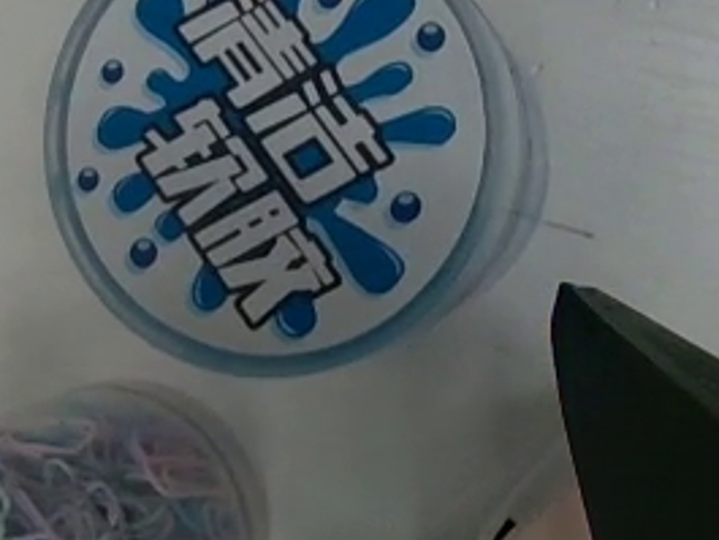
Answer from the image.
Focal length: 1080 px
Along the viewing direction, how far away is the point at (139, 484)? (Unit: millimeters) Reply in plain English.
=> Roughly 180 millimeters.
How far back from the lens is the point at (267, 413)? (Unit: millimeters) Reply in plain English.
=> It's about 214 millimeters away.
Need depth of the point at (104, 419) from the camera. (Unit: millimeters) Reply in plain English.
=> Around 190 millimeters.
